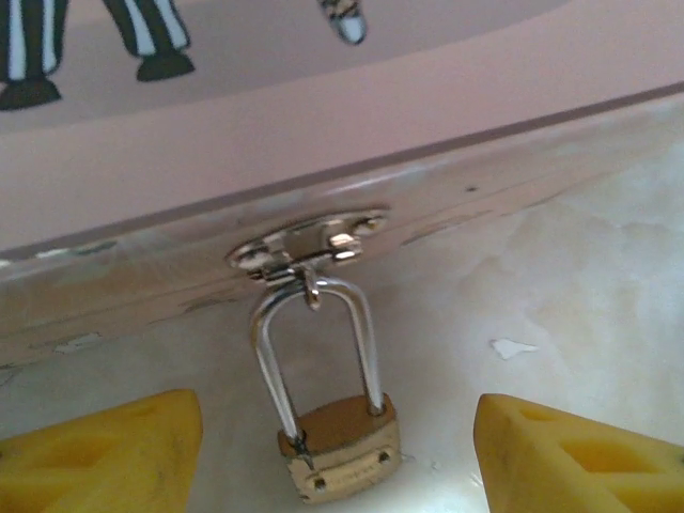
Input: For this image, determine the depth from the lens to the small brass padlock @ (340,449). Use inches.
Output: roughly 3.9 inches
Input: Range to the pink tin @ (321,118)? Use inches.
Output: roughly 2.0 inches
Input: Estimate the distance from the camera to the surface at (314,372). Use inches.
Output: roughly 5.0 inches
